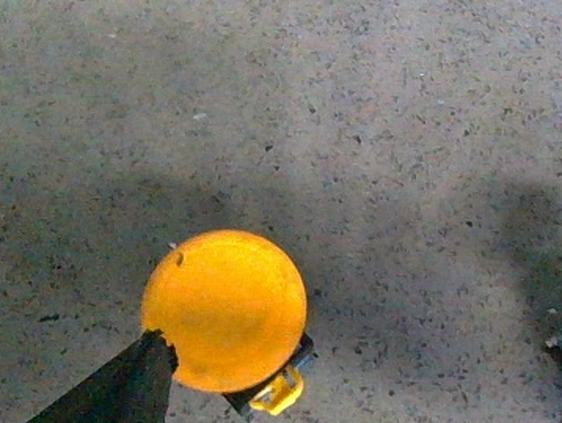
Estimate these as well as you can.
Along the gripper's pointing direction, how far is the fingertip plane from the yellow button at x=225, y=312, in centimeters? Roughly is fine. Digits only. 3
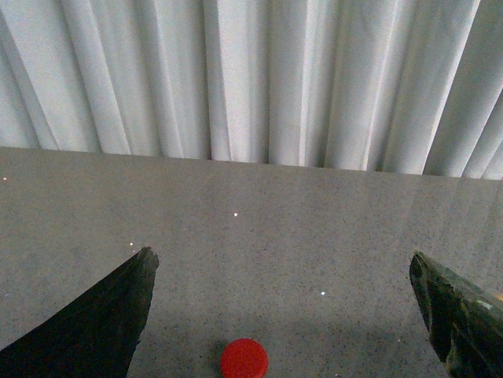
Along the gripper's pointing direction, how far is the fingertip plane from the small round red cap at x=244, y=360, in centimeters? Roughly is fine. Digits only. 7
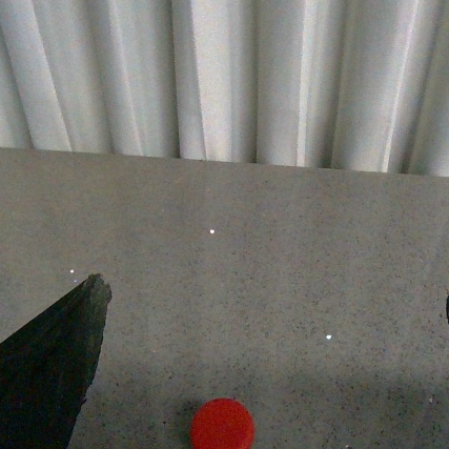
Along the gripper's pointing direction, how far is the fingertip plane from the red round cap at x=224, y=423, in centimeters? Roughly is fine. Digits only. 8
